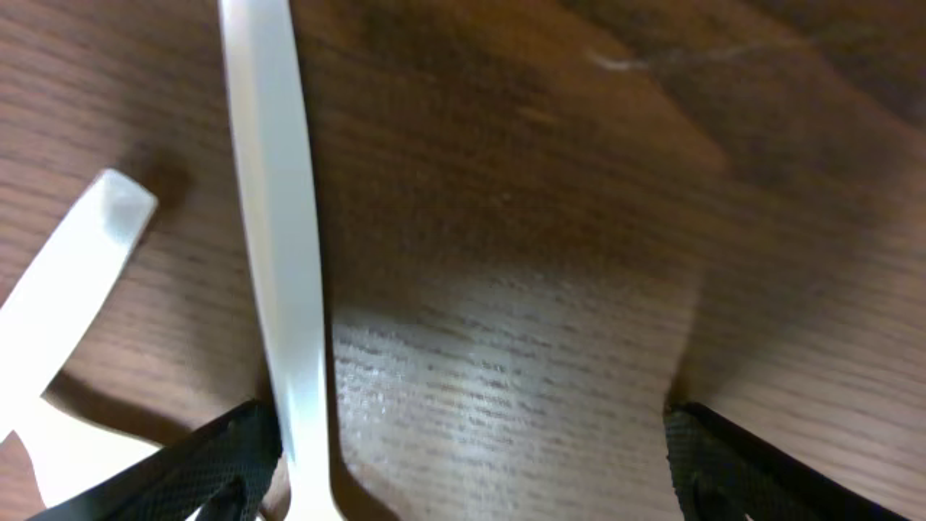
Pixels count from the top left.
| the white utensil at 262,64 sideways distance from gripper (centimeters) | left 3 |
